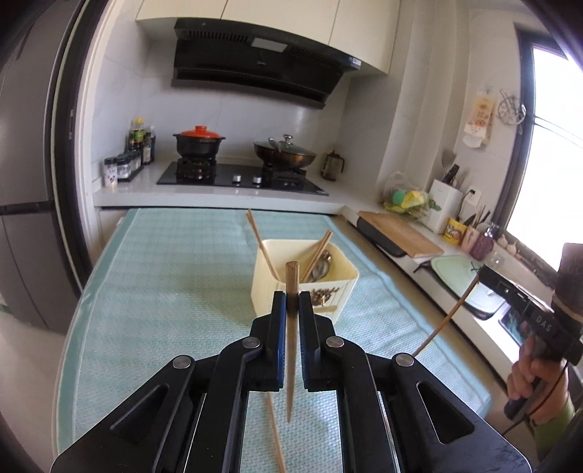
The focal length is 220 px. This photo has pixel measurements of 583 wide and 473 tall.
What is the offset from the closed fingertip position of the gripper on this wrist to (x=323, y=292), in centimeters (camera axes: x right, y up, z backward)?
(5.3, -4.6, -21.5)

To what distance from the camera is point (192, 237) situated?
591 mm

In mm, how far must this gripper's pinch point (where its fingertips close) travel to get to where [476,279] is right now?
199

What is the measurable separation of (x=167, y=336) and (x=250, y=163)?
1.14 metres

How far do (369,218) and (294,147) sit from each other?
500 mm

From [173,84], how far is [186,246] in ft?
3.02

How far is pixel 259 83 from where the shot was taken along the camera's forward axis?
974 mm

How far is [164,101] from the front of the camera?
91.2cm

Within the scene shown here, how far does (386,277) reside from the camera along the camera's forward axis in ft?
1.99

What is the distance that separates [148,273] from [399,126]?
3.935ft

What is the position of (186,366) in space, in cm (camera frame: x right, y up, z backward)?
(-3.7, -4.5, -6.5)

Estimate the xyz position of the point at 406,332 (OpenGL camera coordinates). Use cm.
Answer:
(26.7, -21.0, -43.3)

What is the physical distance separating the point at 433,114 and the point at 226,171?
3.649ft

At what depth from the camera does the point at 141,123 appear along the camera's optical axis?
33.86 inches

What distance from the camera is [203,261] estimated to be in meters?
0.52

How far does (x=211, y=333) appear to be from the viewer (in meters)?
0.35

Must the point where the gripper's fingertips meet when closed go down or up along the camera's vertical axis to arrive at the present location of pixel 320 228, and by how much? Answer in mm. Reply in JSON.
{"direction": "up", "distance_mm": 79}

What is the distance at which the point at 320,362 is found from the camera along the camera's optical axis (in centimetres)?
7.1

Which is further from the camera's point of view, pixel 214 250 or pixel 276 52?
pixel 276 52

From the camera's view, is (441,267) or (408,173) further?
(408,173)

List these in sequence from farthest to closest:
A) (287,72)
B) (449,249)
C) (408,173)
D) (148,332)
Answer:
(408,173), (287,72), (449,249), (148,332)

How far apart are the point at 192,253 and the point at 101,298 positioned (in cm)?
26.2

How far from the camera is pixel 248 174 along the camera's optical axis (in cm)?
106.3

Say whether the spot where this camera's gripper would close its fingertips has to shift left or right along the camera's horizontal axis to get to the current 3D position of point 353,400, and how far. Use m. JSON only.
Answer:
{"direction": "right", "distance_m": 0.019}

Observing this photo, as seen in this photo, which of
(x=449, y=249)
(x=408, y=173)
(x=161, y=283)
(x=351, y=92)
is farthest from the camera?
(x=351, y=92)

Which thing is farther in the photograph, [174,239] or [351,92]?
[351,92]

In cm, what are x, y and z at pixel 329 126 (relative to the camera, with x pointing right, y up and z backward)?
(26.2, 74.3, -131.9)
